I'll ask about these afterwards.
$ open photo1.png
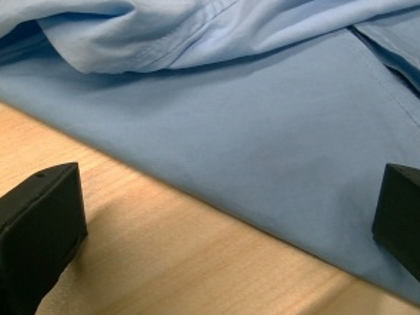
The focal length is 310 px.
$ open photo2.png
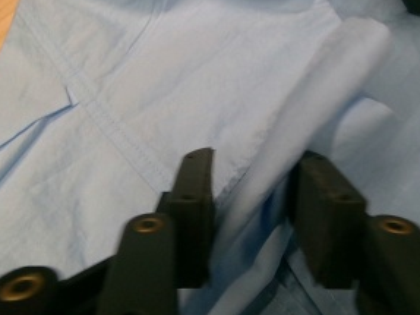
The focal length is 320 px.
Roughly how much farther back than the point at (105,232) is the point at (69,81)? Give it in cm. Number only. 5.2
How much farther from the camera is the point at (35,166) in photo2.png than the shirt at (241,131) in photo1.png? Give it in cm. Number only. 2.5
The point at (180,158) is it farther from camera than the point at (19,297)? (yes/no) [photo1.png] Yes.
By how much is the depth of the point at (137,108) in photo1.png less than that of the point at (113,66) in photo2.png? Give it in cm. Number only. 5.3
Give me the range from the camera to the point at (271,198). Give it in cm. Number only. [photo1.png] 9.5
